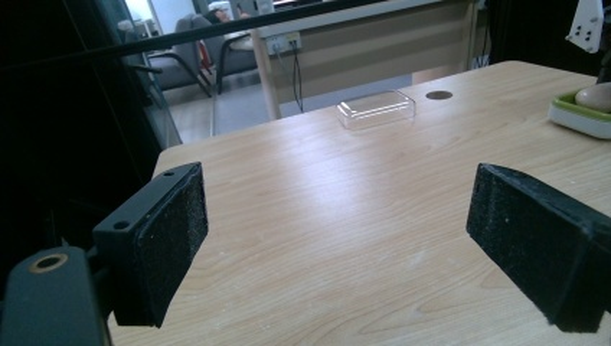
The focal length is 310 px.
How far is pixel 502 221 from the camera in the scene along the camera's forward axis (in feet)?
0.291

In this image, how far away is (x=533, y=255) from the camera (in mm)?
79

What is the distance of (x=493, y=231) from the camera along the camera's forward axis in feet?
0.302

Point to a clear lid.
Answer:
[375,108]

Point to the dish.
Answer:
[581, 114]

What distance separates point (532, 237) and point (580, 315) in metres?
0.019

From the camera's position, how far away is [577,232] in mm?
68

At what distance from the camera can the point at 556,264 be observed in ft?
0.238

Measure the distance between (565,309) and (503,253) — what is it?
0.064 feet

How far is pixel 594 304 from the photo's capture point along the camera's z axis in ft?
0.226

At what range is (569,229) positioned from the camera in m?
0.069

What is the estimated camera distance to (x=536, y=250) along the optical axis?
78 mm

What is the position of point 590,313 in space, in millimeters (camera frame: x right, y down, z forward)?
(64, 32, 70)

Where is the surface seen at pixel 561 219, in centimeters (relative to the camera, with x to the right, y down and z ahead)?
(5.9, 1.1, 7.1)
